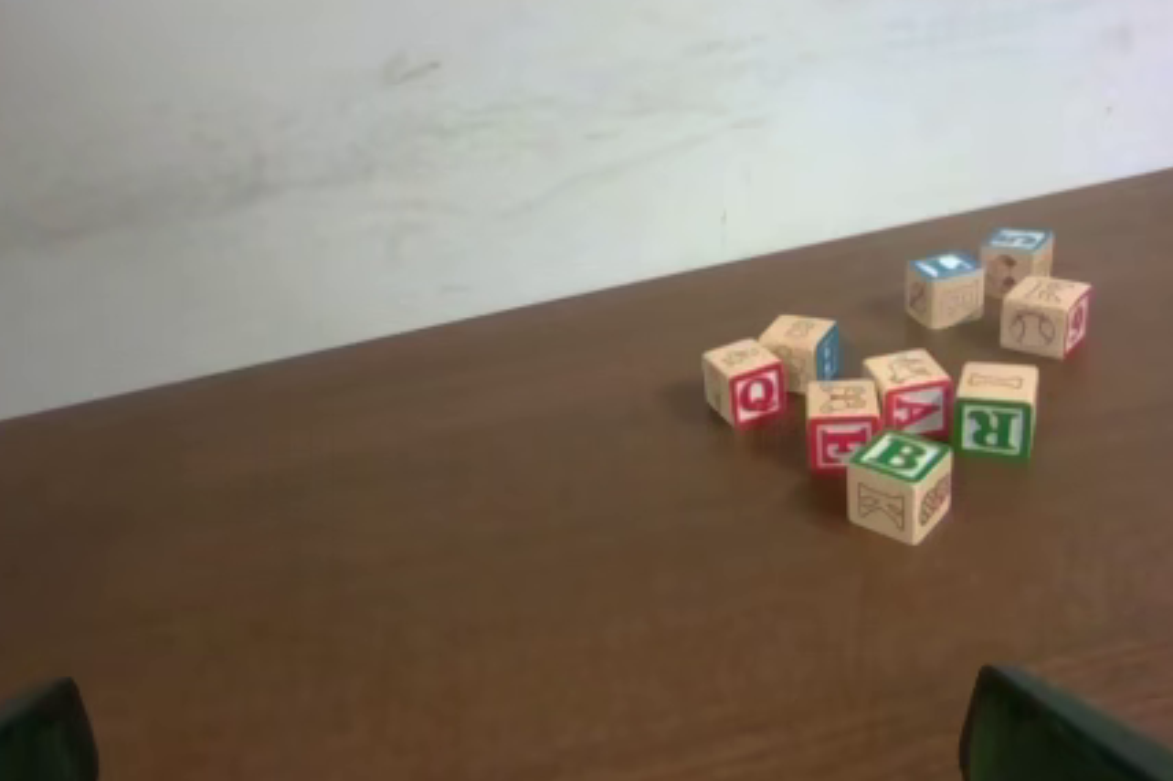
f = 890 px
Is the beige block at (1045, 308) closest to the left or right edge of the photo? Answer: right
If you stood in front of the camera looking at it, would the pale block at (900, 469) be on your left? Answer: yes
